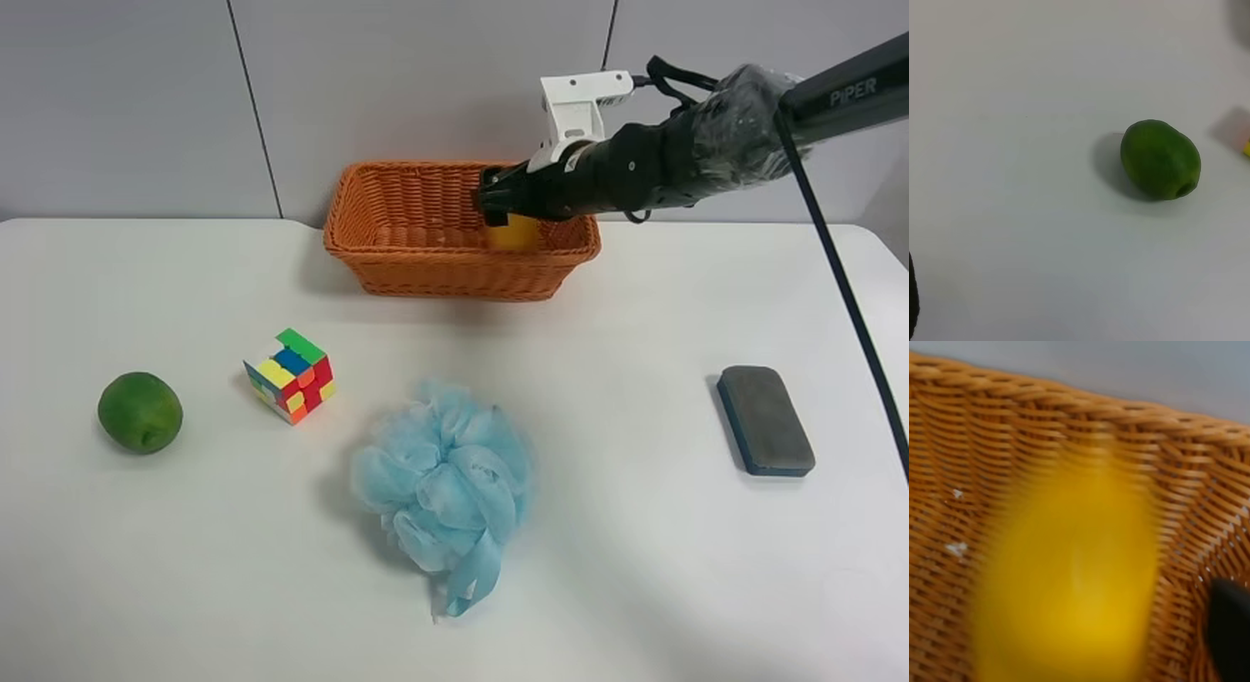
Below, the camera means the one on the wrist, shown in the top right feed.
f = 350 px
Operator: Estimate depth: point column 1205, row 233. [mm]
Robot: 262mm.
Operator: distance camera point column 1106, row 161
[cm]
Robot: 30.1cm.
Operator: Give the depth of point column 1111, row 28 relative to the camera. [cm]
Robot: 40.6cm.
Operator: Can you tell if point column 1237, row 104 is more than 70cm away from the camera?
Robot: No.
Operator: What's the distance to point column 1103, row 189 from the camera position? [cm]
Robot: 28.6cm.
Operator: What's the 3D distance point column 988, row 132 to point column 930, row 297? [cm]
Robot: 14.8cm.
